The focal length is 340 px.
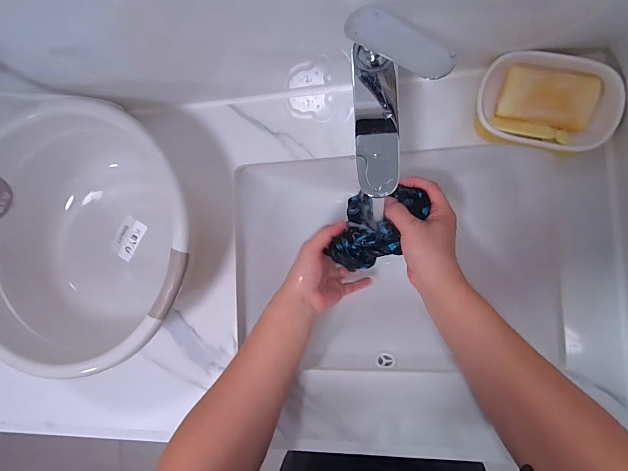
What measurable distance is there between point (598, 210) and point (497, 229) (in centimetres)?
11.8

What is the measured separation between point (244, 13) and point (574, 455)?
22.89 inches

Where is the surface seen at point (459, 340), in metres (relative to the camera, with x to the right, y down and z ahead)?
(0.157, 0.113, 0.365)

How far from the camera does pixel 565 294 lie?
1.408 ft

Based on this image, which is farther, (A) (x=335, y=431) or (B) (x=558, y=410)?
(A) (x=335, y=431)

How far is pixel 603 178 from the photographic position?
0.401 meters

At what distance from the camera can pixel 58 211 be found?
49.3cm

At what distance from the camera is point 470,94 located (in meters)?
0.424

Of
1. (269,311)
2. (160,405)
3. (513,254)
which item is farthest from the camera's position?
(160,405)

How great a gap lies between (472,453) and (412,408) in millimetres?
84

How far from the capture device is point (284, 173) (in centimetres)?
54.6

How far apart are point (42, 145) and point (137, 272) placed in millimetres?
205

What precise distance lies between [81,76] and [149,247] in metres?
0.234

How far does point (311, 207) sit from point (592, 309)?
40.3 cm

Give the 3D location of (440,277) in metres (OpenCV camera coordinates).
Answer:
(0.140, 0.047, 0.377)

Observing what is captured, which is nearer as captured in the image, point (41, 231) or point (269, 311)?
point (269, 311)

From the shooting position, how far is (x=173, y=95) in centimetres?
46.3

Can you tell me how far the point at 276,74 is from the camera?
1.565 ft

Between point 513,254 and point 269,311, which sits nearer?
point 269,311

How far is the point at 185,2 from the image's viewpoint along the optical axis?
41.4 centimetres

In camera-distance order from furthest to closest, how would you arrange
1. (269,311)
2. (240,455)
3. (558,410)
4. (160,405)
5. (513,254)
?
1. (160,405)
2. (513,254)
3. (269,311)
4. (240,455)
5. (558,410)

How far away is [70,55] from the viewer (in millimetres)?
379

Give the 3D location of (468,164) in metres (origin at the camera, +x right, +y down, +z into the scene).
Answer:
(0.239, -0.109, 0.523)
